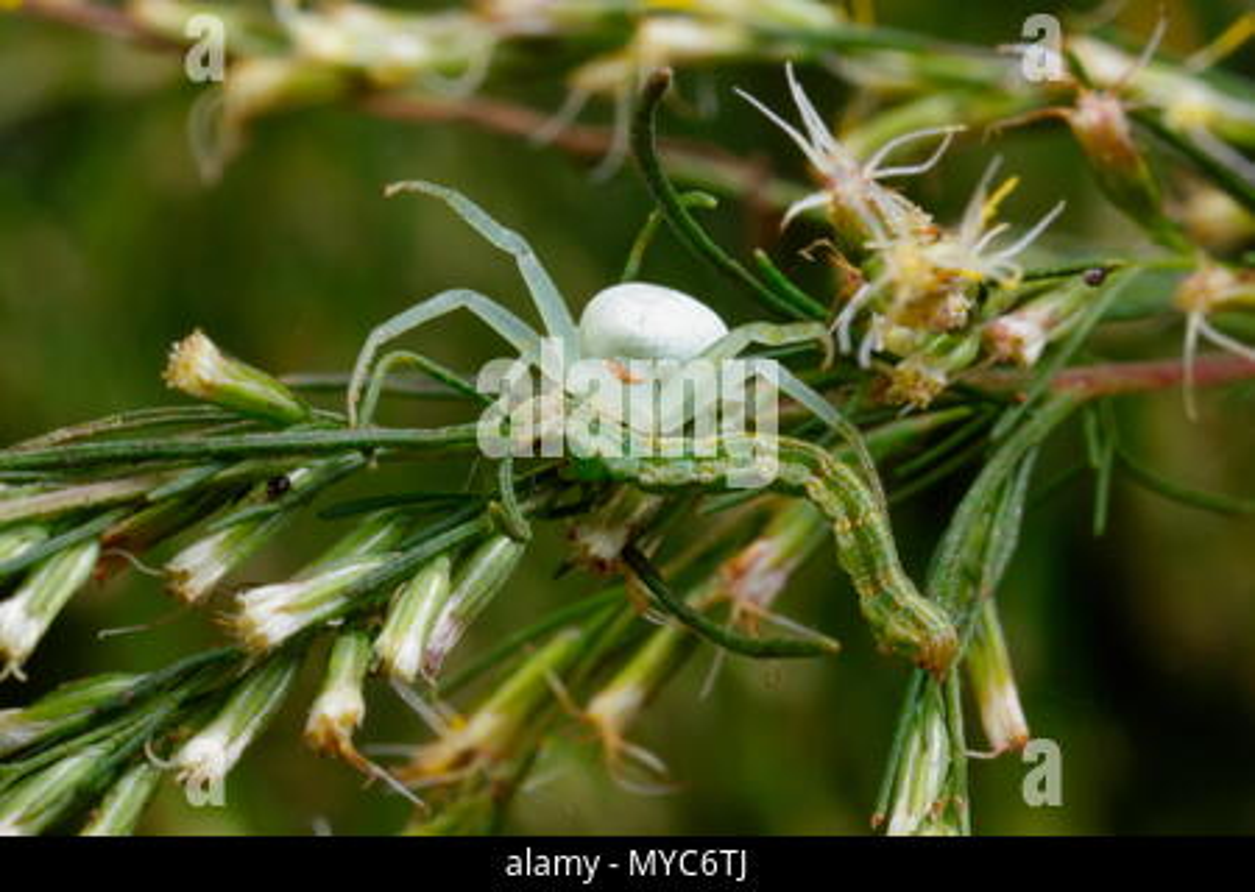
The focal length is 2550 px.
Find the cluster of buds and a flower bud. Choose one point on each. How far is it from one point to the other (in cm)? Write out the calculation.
Cluster of buds: pixel (907, 255), depth ≈ 10.8 cm
Flower bud: pixel (500, 714), depth ≈ 13.3 cm
Offset in the image plane ≈ 2.9 cm
Depth offset = 13.3 − 10.8 = 2.5 cm
Straight-line distance = √(offset in the image plane² + depth offset²) = √(2.9² + 2.5²) = 3.8 cm
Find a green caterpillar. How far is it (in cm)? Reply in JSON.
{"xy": [843, 514], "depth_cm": 10.6}
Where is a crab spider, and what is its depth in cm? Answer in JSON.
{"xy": [601, 321], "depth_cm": 10.8}
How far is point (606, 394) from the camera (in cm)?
10.7
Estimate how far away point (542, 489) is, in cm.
10.9
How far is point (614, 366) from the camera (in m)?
0.108
